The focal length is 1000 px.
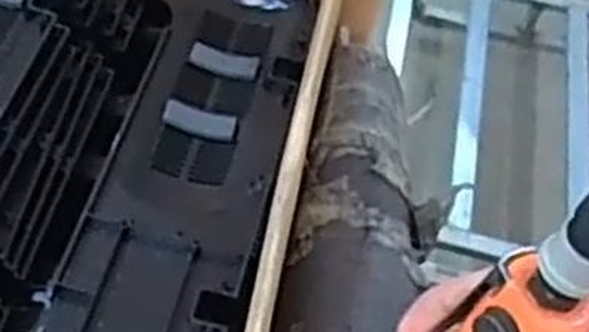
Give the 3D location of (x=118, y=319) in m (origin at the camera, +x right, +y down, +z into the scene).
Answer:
(-0.109, 0.095, 0.614)

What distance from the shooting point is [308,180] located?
0.782 m

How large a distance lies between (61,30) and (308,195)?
22.3cm

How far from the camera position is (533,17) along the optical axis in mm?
2304

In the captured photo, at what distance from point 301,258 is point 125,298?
0.159 m

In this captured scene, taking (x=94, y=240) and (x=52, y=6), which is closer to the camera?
(x=94, y=240)

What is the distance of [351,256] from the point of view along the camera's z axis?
0.730m

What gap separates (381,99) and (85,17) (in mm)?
254

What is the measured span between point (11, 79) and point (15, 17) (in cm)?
6.9

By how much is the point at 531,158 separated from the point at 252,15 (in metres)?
1.408

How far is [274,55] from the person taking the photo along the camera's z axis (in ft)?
2.636

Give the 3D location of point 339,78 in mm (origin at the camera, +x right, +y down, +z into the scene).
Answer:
(36, -73, 859)

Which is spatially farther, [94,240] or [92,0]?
[92,0]

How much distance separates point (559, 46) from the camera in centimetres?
228.1

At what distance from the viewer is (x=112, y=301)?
0.623m

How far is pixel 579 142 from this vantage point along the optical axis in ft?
6.596

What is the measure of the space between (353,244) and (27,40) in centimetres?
28.0

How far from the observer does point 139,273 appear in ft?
2.098

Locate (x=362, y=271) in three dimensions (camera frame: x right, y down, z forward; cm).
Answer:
(4.7, 7.5, 72.0)

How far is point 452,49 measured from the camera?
7.561 ft
